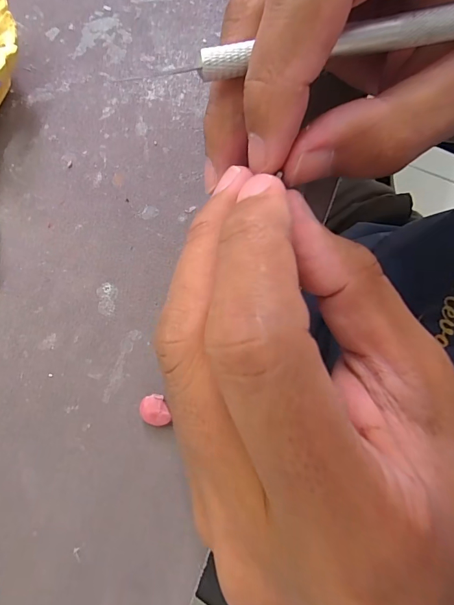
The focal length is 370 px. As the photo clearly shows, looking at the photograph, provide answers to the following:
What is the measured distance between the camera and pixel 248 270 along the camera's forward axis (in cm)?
6.9

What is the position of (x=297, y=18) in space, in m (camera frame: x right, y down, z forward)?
(0.014, -0.061, 0.074)

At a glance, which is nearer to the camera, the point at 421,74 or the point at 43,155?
the point at 421,74

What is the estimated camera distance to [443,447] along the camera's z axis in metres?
0.097

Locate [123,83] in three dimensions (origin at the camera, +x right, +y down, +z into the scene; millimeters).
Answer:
(-45, -93, 136)

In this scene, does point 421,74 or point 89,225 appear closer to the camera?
point 421,74

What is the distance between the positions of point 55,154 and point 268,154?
0.090 m

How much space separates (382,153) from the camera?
0.320 ft

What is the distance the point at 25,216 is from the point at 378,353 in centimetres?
12.5

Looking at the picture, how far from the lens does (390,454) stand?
3.34 inches

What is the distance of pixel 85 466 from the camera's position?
12.7 centimetres

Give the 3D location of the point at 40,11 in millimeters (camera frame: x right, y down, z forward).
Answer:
(-81, -127, 129)

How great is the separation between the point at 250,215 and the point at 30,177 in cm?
10.2

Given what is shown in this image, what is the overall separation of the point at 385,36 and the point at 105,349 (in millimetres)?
125

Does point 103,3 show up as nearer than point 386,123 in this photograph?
No

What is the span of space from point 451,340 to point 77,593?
0.245m

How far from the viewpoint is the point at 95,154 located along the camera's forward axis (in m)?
0.133

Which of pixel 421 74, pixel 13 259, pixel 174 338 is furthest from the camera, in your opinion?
pixel 13 259

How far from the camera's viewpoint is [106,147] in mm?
134

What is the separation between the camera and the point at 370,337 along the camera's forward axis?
0.103 meters

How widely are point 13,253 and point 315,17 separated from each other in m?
0.119

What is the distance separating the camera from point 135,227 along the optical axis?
0.441ft

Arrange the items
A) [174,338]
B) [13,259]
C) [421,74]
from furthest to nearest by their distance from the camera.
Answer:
[13,259]
[421,74]
[174,338]
